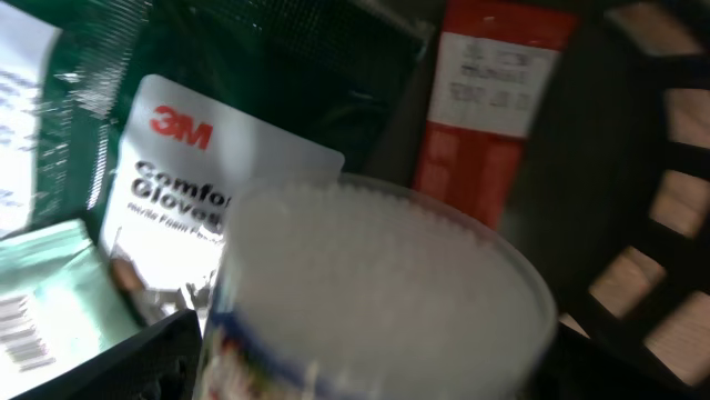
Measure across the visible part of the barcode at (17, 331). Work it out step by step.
Actual span ≈ 2.4 cm
Opposite edges: (5, 299), (33, 369)
Span in the image = √((33 − 5)² + (369 − 299)²) = 75 px
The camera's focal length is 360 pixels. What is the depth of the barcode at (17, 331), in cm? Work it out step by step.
Depth = focal length × actual span ÷ span in the image = 360 × 2.4 ÷ 75 = 11.5 cm
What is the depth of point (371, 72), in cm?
10.4
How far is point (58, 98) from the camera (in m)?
0.095
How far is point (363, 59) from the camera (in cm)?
10.2
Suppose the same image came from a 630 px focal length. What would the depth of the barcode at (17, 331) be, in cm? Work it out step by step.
Depth = focal length × actual span ÷ span in the image = 630 × 2.4 ÷ 75 = 20.2 cm
